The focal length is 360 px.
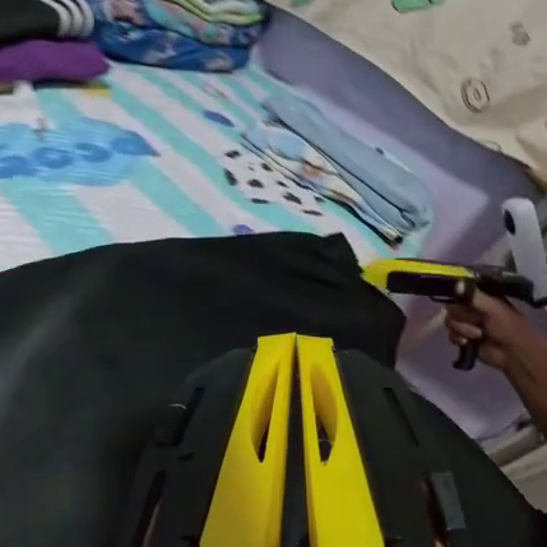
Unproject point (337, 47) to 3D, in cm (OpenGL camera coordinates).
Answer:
(17.9, 69.7, -98.9)

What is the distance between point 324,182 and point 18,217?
0.537 meters

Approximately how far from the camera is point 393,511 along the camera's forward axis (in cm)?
5.9

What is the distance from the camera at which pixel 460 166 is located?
38.36 inches

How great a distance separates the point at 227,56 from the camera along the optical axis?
998mm

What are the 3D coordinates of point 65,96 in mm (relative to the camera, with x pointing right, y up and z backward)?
(-345, 306, -518)

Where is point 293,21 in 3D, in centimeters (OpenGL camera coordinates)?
(4.9, 81.2, -101.3)

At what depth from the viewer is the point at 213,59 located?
3.129ft

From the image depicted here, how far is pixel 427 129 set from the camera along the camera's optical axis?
97.5 centimetres

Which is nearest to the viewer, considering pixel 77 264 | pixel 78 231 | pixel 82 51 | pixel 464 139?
pixel 77 264

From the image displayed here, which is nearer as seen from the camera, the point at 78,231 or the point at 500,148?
the point at 78,231

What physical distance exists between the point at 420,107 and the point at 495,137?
232 millimetres

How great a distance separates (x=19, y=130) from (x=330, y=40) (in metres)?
0.925

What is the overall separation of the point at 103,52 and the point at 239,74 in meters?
0.479

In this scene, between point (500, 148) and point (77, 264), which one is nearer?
point (77, 264)

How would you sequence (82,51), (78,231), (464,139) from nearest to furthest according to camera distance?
(78,231), (82,51), (464,139)

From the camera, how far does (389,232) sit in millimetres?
672

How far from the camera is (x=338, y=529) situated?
5.7 centimetres

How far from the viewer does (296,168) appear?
0.702m

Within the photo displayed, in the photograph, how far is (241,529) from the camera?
58 mm

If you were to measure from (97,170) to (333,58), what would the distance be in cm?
88.9

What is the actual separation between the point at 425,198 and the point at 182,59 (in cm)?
69.9

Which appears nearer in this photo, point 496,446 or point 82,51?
point 82,51
